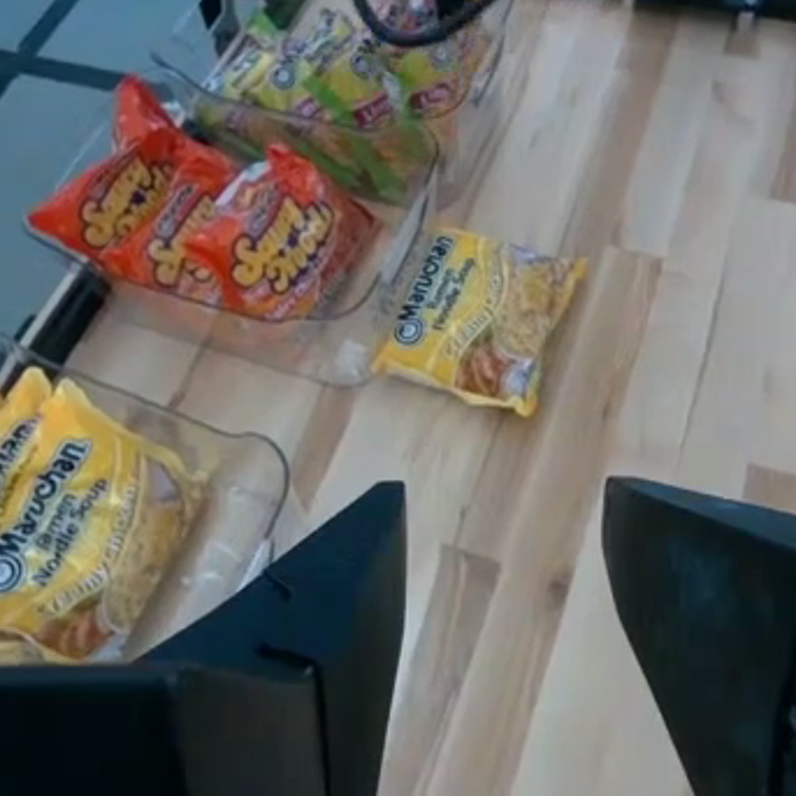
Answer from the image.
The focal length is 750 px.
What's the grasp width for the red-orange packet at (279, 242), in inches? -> Roughly 3.8 in
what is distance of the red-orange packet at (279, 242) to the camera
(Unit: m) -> Roughly 0.498 m
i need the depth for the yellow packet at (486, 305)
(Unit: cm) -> Roughly 51.3 cm
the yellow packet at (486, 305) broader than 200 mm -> Nope
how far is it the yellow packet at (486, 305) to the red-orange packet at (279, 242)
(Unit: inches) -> Roughly 5.7 in
